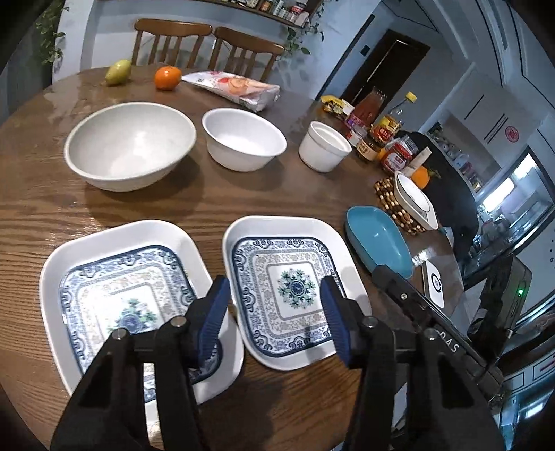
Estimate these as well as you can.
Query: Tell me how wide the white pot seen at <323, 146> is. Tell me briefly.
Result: Looks like 2.9 inches.
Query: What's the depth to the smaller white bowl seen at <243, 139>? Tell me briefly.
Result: 11.9 inches or so.
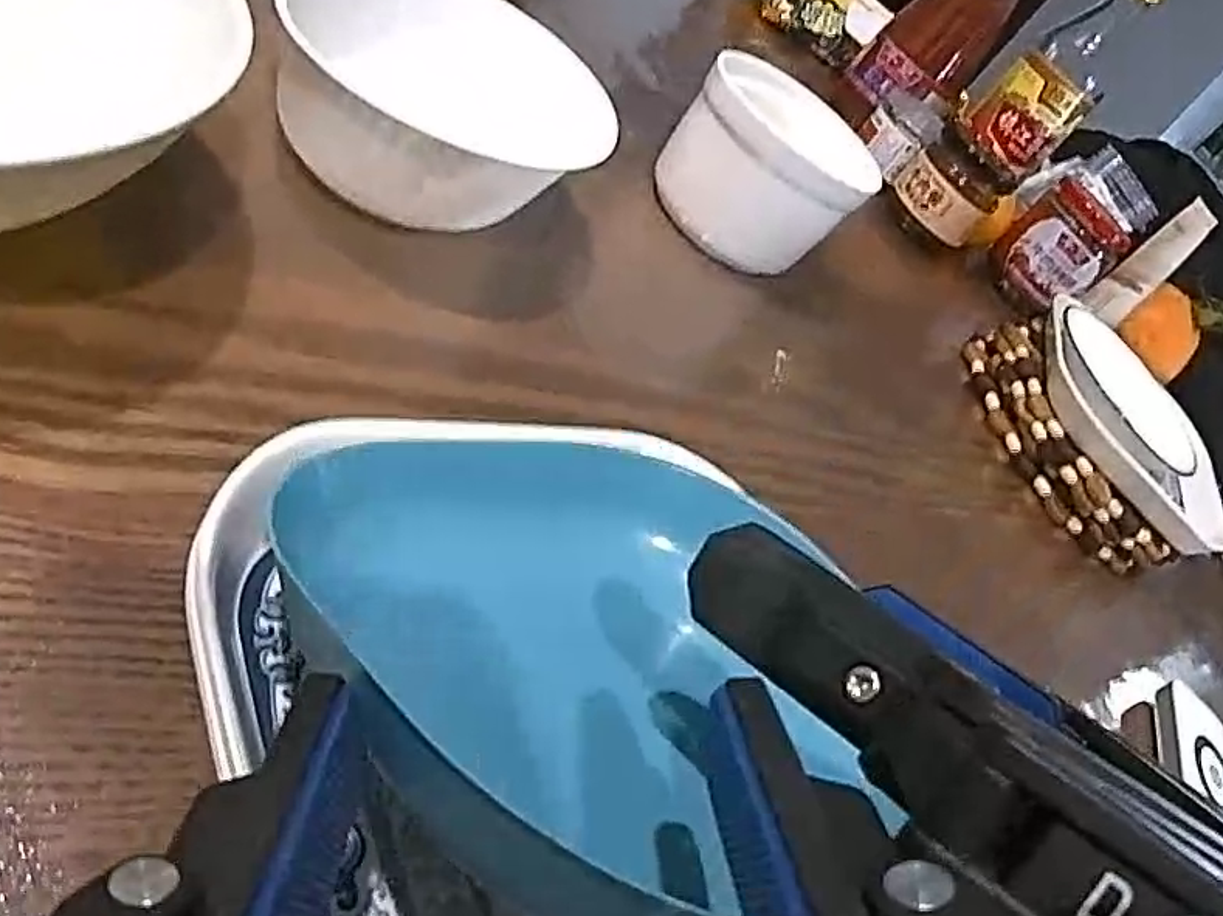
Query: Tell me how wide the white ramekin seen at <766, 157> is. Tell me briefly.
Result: Looks like 2.9 inches.
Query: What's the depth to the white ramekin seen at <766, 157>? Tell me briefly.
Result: 13.1 inches or so.
